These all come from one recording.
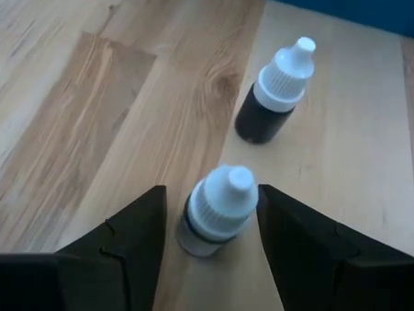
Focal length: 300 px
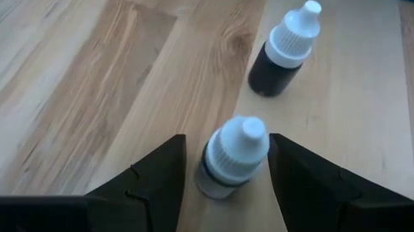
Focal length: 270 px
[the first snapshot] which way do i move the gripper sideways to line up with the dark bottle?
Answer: right
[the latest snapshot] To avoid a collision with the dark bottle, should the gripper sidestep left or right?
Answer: left
